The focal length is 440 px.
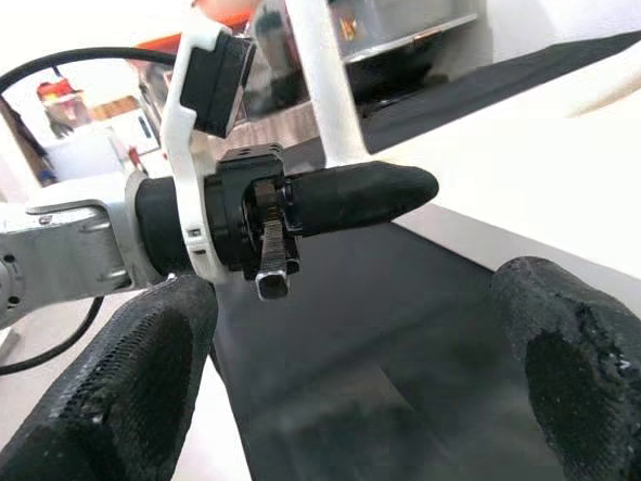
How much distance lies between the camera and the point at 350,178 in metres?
0.199

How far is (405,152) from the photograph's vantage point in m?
0.426

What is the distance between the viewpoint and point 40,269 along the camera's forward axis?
0.633 ft

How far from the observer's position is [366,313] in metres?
0.272

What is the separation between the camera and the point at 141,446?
0.066m

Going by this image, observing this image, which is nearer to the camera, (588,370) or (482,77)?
(588,370)

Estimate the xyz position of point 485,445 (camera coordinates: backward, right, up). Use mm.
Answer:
(-175, 65, -81)

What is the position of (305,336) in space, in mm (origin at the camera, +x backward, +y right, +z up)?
(-268, -9, -58)

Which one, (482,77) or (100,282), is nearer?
(100,282)

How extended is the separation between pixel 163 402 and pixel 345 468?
0.439 feet

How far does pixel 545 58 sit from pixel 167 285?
86.4 cm

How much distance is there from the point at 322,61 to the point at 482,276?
0.201 meters

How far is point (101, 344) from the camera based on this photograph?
6.8 cm

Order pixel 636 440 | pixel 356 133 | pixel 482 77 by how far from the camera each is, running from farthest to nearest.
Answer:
pixel 482 77 > pixel 356 133 > pixel 636 440

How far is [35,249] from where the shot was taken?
0.189 m

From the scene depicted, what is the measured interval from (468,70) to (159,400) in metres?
1.202

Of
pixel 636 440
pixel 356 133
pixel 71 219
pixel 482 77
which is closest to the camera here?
pixel 636 440

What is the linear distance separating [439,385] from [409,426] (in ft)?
0.086

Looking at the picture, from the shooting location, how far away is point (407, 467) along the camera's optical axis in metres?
0.176

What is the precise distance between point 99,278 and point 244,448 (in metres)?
0.103

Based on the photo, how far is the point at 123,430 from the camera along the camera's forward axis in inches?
2.47

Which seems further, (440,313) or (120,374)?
(440,313)

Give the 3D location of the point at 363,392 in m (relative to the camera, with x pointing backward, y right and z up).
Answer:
(-0.217, 0.021, -0.074)
